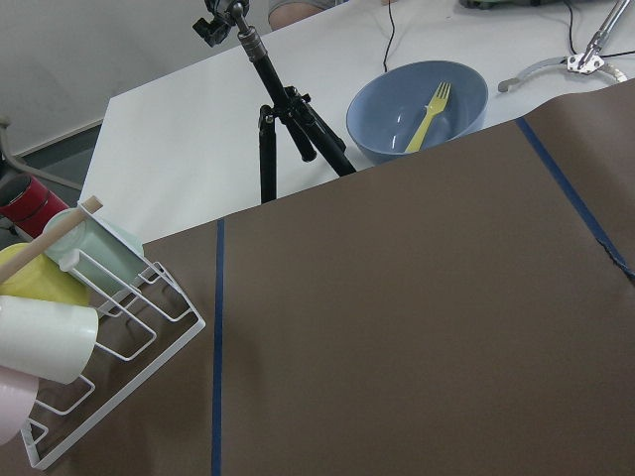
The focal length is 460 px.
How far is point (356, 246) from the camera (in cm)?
51.7
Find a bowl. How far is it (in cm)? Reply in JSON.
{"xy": [387, 111], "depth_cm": 70.1}
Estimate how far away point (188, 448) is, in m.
0.44
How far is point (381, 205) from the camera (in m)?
0.54
